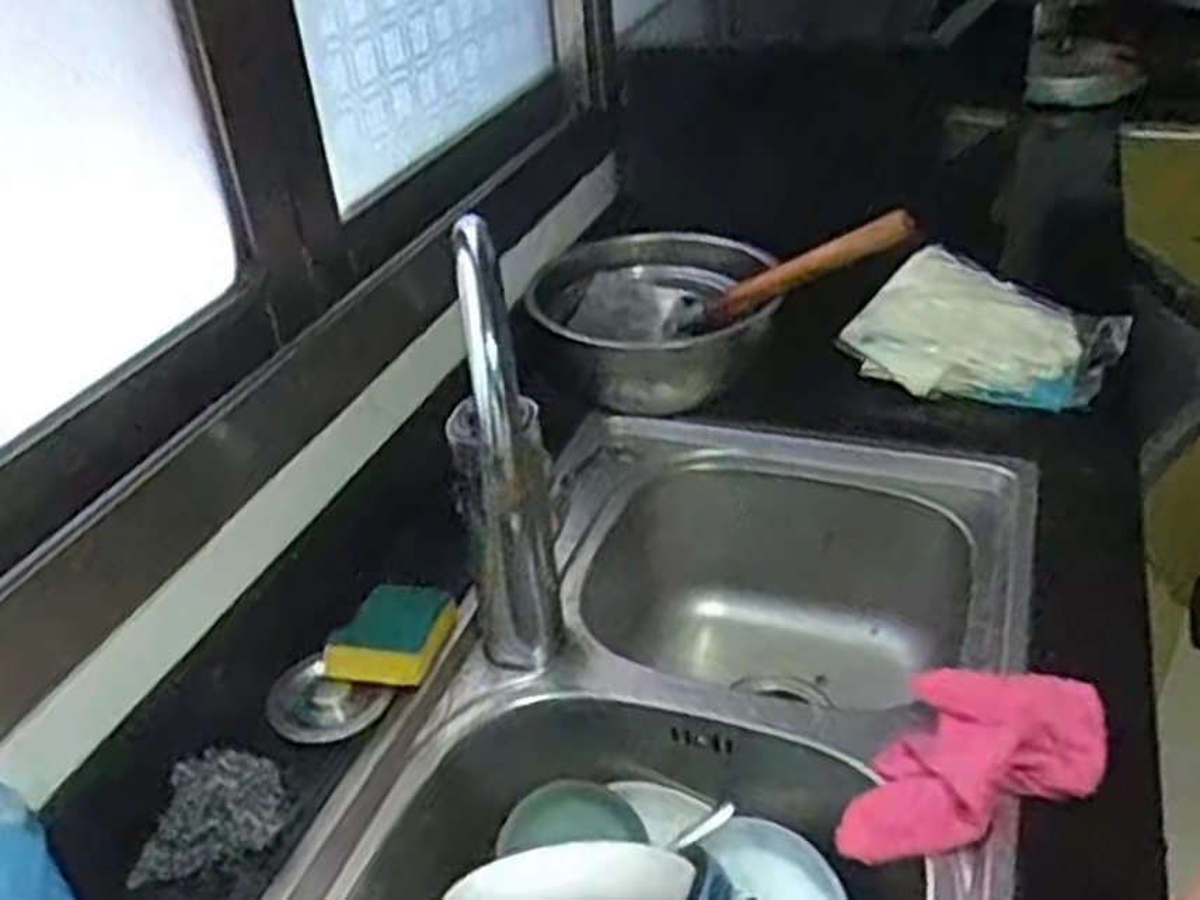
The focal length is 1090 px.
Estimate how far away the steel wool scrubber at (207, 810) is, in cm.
67.0
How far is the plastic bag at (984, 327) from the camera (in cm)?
104.0
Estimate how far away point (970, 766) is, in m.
0.636
